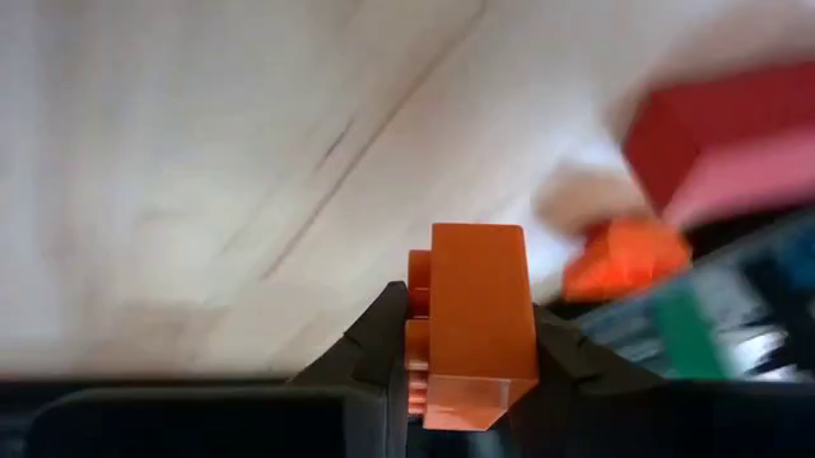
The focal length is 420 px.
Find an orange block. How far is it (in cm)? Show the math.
Position in the image: (481, 368)
Edge pixels: (429, 330), (533, 319)
Size in the image = sqrt((533 - 429)**2 + (330 - 319)**2) = 105 px
Physical size ~ 1.9 cm
Depth = focal length * physical size / size in the image = 420 * 1.9 / 105 = 7.6 cm
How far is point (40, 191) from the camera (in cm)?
9.5
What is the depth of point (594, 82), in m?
0.095
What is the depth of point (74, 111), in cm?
8.0
